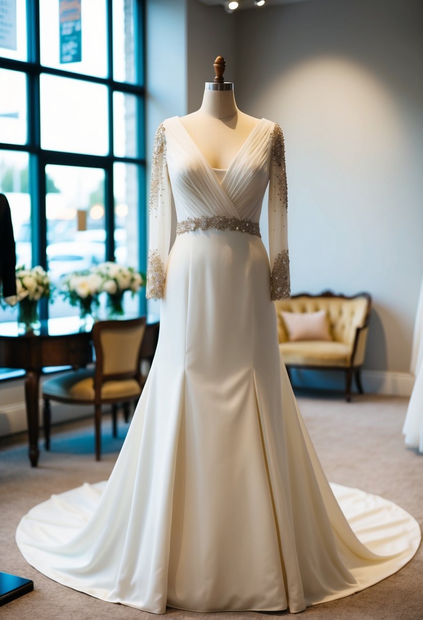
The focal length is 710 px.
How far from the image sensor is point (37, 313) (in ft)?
17.4

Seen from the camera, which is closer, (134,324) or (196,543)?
(196,543)

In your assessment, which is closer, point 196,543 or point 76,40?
point 196,543

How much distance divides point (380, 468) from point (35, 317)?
2488 mm

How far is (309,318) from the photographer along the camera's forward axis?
274 inches

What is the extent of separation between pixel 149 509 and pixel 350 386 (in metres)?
4.17

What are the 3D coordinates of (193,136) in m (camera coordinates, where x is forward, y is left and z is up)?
(2.83, 0.07, 0.69)

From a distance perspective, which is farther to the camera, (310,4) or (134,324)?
(310,4)

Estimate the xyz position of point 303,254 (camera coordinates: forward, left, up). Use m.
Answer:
(7.35, -0.95, 0.57)

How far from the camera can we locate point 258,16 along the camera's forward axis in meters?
7.39

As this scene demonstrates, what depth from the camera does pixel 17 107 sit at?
5484 millimetres

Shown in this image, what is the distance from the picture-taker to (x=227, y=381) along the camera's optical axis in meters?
2.78

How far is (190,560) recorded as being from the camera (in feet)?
8.78

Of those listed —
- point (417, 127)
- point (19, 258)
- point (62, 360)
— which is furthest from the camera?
point (417, 127)

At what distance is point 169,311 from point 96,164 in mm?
3752

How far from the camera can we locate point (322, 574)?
9.29 feet

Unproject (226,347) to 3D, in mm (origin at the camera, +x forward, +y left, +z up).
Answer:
(2785, -60, -146)

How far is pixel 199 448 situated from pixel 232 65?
5766 mm

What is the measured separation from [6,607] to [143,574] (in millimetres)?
546

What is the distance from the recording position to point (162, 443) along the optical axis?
2.80 metres

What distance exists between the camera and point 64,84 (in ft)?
19.5

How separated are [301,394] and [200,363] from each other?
4.41 meters

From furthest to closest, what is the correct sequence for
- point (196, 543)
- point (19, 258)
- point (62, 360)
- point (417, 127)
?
point (417, 127), point (19, 258), point (62, 360), point (196, 543)
